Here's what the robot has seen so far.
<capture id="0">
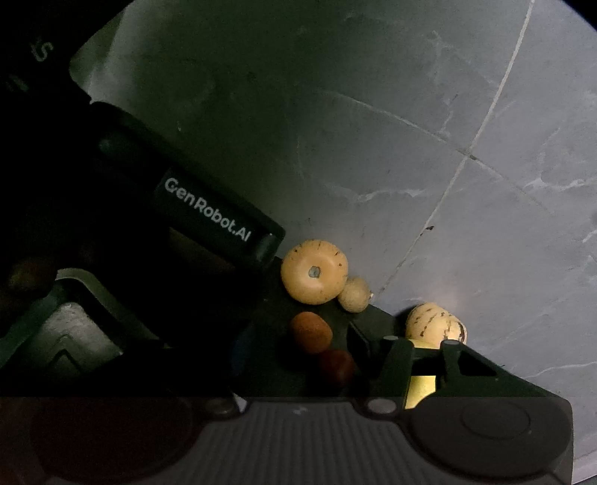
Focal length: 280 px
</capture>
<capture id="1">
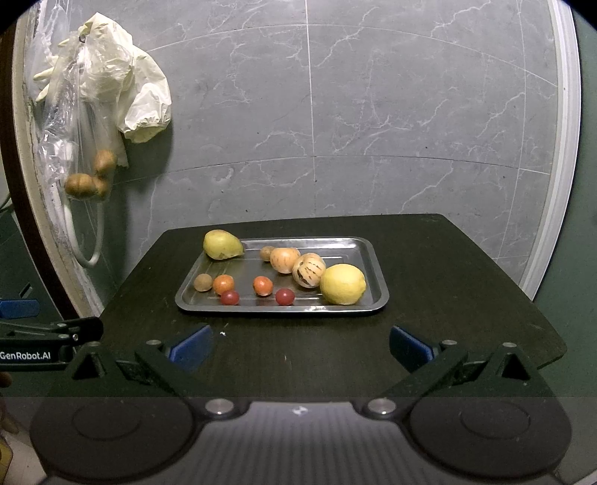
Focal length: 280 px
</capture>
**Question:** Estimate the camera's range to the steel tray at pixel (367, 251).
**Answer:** 43.3 cm.

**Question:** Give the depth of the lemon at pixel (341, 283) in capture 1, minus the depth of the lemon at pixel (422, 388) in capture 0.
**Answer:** 20.6 cm.

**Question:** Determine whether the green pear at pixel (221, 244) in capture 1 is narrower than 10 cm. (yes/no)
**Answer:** Yes.

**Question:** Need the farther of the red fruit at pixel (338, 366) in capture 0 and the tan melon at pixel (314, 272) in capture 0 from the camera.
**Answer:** The tan melon.

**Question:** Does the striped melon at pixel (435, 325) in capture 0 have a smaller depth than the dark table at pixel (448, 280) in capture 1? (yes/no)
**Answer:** Yes.

